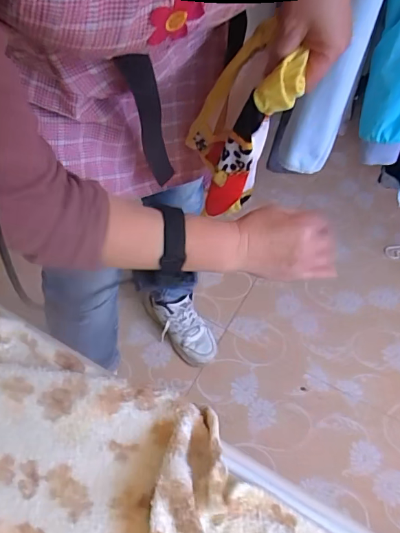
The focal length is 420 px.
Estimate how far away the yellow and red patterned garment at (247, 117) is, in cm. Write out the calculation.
Edges: (300, 46), (212, 216)
Actual size ≈ 23.0 cm
Size in pixels = √((300 − 212)² + (216 − 46)²) = 191 px
Distance from the camera = focal length × actual size ÷ size in pixels = 420 × 23.0 ÷ 191 = 50.6 cm
